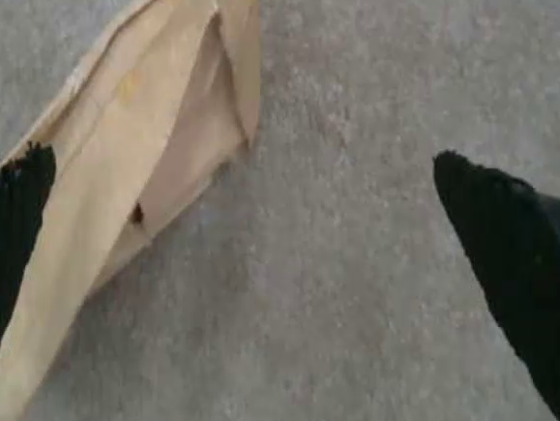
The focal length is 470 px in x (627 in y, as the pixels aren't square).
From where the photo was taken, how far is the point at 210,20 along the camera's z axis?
149mm

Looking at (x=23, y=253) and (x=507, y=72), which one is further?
(x=507, y=72)

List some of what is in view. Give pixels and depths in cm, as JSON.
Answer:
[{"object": "crumpled brown paper bag", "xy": [150, 135], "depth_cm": 14.2}]

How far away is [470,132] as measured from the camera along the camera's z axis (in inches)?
9.82

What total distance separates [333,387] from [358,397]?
0.47 inches

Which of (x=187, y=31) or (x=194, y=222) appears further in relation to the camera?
(x=194, y=222)

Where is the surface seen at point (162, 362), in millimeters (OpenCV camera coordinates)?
(-53, 51, 207)

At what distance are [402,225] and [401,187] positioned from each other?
1.4 cm

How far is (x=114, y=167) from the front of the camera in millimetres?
141

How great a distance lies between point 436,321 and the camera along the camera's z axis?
0.236 m

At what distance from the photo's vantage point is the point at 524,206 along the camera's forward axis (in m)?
0.100

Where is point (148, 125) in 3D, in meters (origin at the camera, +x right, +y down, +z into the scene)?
(-0.042, -0.020, 0.143)

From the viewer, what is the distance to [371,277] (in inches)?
9.11

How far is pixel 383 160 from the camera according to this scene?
238 mm

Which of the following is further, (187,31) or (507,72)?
(507,72)

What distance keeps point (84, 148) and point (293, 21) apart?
129 millimetres

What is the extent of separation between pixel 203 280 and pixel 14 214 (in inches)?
4.95

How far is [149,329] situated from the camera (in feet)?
0.680
